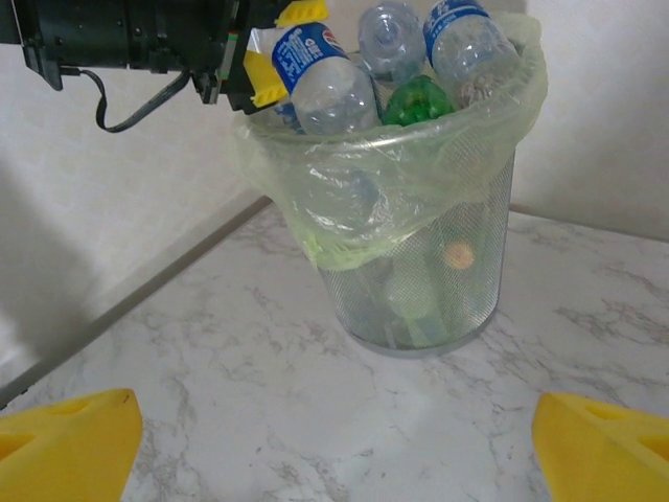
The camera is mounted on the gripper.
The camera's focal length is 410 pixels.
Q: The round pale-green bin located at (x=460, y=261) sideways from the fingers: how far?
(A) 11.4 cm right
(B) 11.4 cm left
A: A
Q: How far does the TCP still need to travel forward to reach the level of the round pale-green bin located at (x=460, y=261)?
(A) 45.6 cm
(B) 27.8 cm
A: B
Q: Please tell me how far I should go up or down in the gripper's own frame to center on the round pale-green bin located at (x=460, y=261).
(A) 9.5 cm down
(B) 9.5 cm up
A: A
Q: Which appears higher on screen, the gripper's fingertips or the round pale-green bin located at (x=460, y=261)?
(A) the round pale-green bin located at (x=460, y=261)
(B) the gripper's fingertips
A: A
